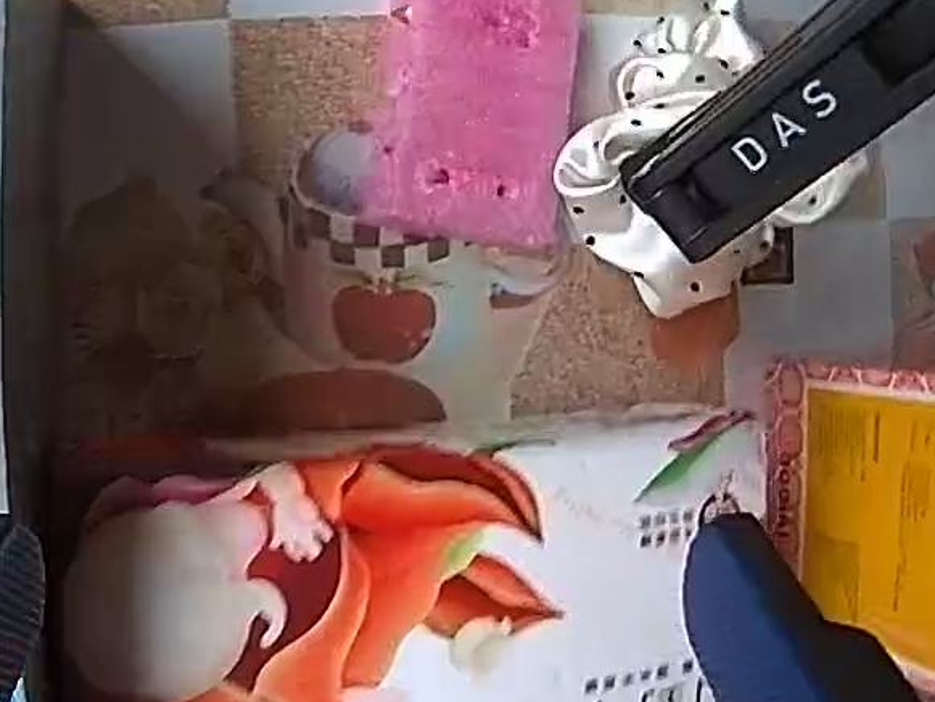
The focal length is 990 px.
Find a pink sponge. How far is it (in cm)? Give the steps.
Pixel: (480, 39)
Endpoints: (382, 84), (570, 109)
Span in pixels = √((570 − 382)² + (109 − 84)²) = 190 px
Physical span ≈ 4.7 cm
Depth = focal length × physical span / span in pixels = 990 × 4.7 / 190 = 24.5 cm
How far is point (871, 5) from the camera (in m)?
0.138
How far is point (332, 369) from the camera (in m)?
0.247
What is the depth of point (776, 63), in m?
0.159
